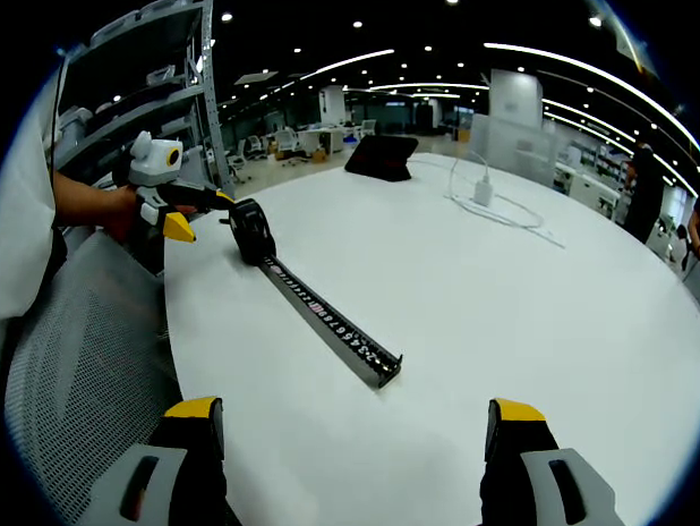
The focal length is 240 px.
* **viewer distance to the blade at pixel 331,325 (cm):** 21.7
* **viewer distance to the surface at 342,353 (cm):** 19.7
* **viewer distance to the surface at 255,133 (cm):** 488.9
